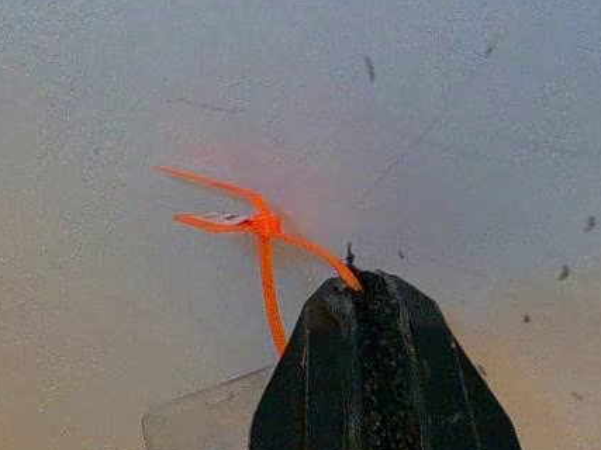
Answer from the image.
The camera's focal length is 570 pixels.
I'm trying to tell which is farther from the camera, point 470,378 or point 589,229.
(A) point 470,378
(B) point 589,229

(B) point 589,229

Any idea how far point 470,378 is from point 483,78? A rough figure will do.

2 in

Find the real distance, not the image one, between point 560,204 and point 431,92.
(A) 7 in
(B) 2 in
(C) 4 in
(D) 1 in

(D) 1 in

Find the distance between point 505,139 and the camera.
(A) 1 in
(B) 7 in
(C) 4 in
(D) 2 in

(C) 4 in

